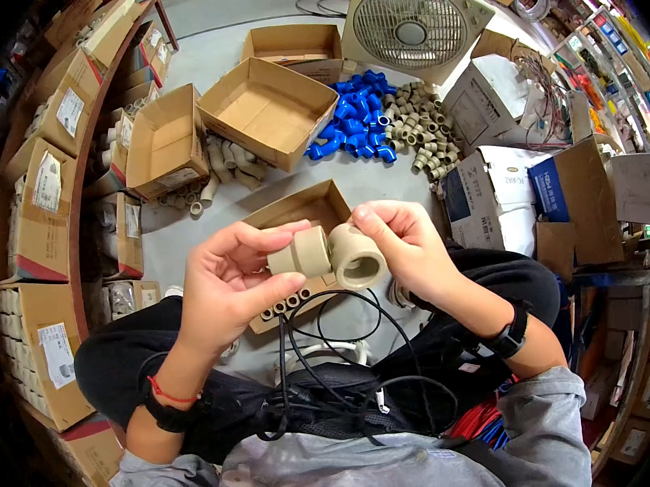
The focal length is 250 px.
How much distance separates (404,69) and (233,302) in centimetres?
83.9

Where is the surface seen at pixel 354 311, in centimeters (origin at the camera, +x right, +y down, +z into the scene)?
(7.5, 17.5, 62.1)

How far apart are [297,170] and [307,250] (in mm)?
524

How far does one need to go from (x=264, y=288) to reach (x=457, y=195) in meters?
0.586

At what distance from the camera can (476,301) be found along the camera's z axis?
172mm

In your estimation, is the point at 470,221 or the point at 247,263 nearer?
the point at 247,263

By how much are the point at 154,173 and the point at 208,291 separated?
599 millimetres

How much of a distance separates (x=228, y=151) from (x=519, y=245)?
2.406 feet

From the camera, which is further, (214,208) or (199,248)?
(214,208)

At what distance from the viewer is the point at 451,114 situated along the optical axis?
64.9 cm

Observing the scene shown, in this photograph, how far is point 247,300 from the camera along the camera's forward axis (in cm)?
15.0

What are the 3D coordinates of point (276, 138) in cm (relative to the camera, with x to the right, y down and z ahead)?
(-11.7, -25.0, 55.2)

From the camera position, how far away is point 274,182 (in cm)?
61.6

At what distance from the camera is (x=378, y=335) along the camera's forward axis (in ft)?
2.058

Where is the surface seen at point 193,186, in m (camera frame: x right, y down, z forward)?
(-0.345, -0.151, 0.582)

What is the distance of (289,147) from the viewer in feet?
1.766

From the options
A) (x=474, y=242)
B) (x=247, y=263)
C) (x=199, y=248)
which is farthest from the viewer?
(x=474, y=242)

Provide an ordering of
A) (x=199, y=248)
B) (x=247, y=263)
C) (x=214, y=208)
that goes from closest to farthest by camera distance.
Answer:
(x=199, y=248) → (x=247, y=263) → (x=214, y=208)

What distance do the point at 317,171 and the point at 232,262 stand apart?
51.2 centimetres

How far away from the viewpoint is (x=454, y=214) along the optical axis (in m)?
0.596

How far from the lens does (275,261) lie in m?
0.164

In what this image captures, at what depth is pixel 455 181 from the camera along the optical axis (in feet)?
1.864
